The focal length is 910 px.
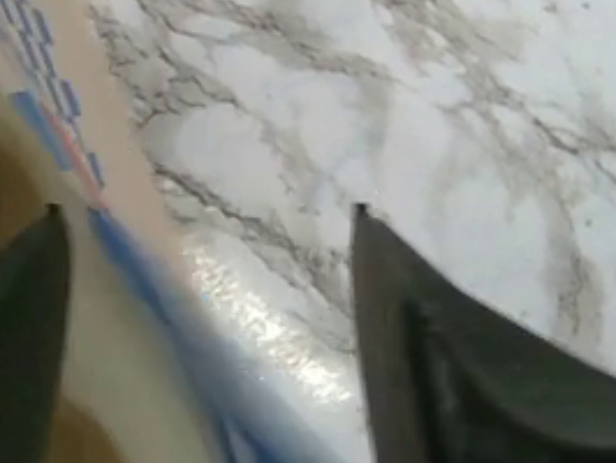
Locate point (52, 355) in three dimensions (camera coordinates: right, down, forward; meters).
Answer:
(-0.037, 0.018, 0.132)

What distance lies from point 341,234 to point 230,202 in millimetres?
60

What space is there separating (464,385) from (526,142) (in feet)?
1.410

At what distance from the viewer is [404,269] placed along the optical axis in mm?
119

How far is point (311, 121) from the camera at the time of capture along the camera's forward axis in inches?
18.51

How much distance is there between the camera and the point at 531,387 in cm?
8.3

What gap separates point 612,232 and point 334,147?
0.160m

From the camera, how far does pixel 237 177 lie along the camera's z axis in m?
0.461

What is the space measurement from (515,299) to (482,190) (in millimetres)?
59

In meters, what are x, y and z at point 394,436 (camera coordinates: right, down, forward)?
(0.010, 0.023, 0.107)

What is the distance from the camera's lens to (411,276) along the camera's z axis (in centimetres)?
11.7

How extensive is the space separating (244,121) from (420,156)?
95 millimetres

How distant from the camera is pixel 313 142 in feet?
1.543

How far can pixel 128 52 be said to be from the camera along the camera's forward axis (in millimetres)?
450

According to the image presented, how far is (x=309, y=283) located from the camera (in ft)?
1.535

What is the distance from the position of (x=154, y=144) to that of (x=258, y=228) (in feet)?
0.220

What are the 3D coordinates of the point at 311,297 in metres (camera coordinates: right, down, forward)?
(0.001, 0.032, 0.468)

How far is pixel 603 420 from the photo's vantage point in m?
0.073
